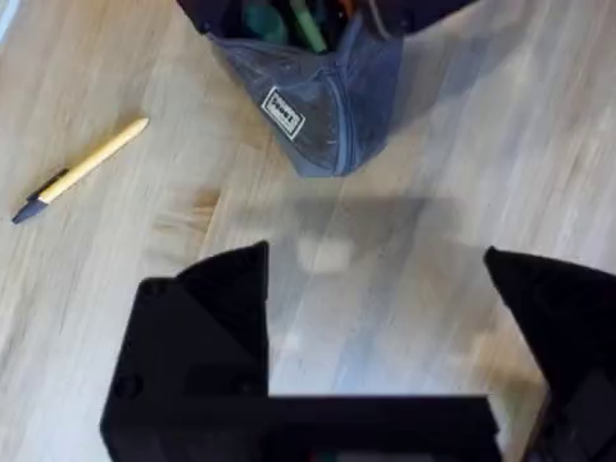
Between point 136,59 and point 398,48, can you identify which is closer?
point 398,48

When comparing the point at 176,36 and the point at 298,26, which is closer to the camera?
the point at 298,26

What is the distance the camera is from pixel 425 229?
37.6 cm

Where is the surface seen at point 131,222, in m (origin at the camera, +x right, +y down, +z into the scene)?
(-0.150, -0.007, 0.388)

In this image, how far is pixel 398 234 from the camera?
37.7cm

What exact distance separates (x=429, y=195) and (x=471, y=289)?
0.08 meters

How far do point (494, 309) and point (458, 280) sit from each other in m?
0.04

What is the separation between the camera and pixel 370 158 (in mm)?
355

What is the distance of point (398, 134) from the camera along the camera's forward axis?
380 millimetres

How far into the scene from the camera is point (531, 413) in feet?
1.22

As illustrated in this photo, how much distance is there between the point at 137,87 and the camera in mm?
392

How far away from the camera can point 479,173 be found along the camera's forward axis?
37.6 centimetres

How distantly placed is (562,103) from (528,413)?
23.9 cm

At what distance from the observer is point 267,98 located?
1.115 feet

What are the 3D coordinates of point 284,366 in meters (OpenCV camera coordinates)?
(-0.019, 0.109, 0.376)

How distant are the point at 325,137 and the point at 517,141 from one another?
0.524 ft

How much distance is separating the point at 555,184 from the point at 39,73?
438mm

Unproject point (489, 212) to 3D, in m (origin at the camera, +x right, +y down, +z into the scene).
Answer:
(0.140, -0.014, 0.375)

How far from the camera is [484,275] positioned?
1.227ft

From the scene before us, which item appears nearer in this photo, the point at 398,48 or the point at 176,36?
the point at 398,48

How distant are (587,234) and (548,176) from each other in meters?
0.05
